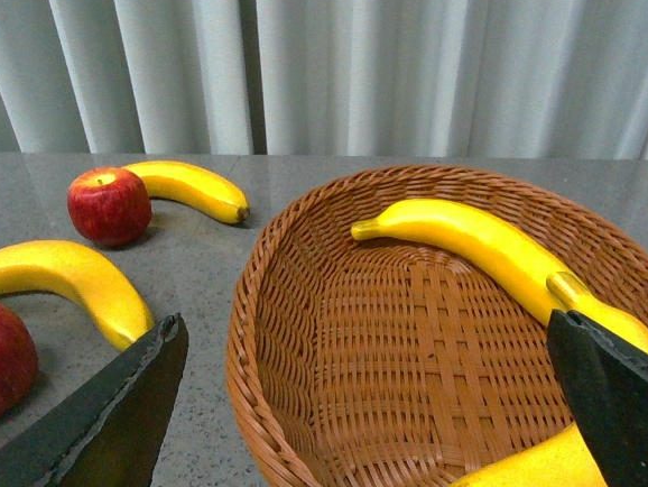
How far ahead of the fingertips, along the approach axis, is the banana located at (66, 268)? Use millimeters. 189
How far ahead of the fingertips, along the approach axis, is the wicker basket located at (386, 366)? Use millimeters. 118
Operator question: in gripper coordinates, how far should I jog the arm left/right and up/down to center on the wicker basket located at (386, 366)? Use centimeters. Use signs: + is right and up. 3.4, -14.4
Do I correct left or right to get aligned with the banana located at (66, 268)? left
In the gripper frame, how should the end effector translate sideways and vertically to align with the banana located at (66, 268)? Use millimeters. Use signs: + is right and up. -193, -123
